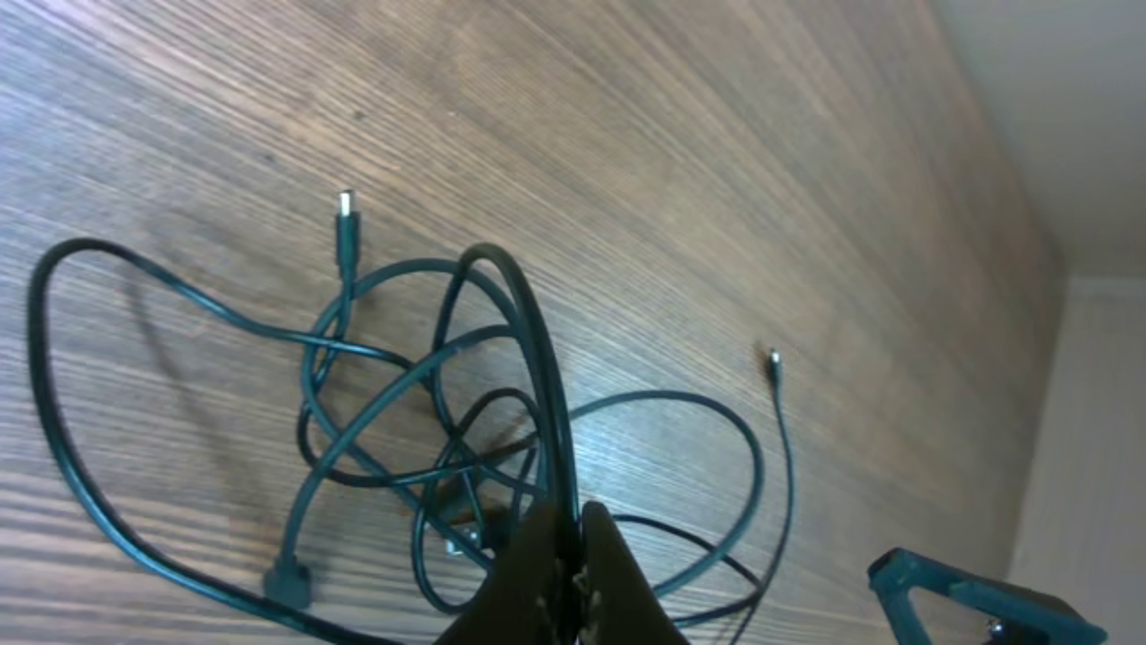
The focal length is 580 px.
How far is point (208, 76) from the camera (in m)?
0.185
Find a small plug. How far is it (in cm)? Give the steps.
Location: (289, 576)
Endpoints: (264, 582), (310, 582)
Size in pixels = 310 − 264 = 46 px
True size ≈ 1.6 cm
Distance = focal length × true size ÷ size in pixels = 580 × 1.6 ÷ 46 = 20.2 cm
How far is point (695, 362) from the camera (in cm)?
34.0
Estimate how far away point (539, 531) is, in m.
0.079
